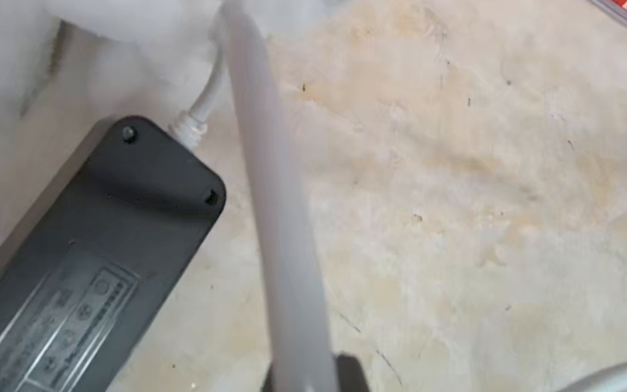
For this image, determine the depth of the spot at x=34, y=330.
Answer: I'd estimate 18 cm.
For this image, determine the depth of the spot at x=538, y=356.
Answer: I'd estimate 33 cm.
For this image, determine the depth of the spot at x=300, y=19.
Answer: I'd estimate 13 cm.
